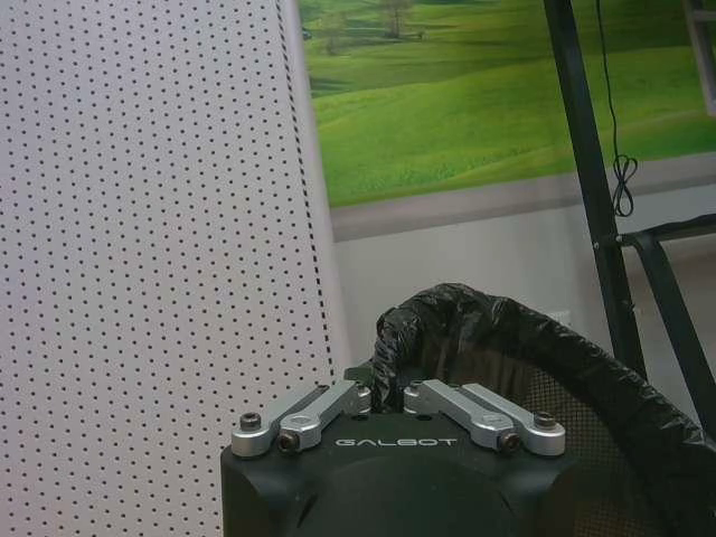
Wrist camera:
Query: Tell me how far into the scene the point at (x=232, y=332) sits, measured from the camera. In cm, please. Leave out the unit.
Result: 52.1
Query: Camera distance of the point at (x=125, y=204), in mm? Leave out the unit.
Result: 529
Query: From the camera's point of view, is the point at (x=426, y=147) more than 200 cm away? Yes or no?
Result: no
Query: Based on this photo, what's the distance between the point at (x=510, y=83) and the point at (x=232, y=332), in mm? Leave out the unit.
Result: 981
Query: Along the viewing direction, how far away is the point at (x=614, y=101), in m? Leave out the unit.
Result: 1.130
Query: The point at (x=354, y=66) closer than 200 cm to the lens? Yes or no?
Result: yes
